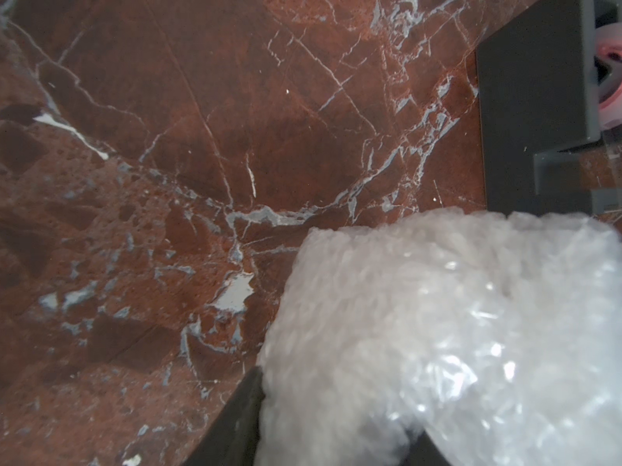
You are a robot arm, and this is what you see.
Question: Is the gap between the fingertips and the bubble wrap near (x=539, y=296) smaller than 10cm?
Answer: Yes

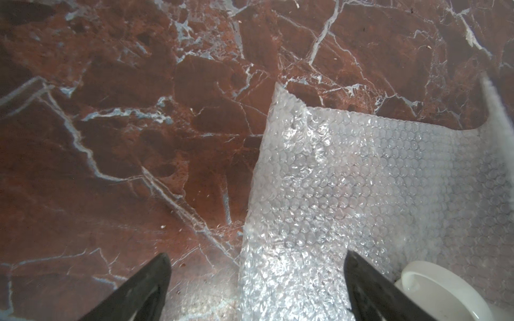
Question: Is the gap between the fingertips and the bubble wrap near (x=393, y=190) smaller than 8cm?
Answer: No

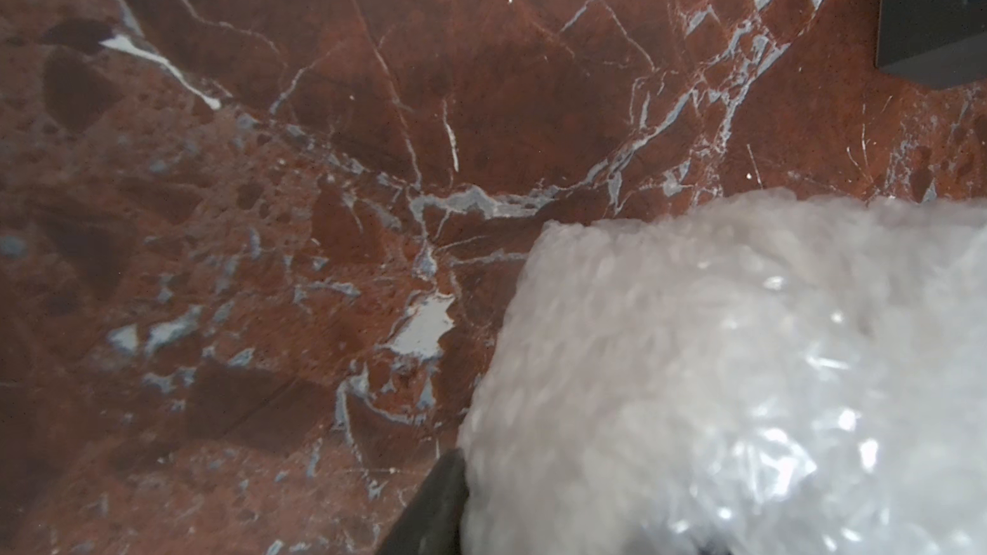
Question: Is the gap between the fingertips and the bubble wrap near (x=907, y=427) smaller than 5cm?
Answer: No

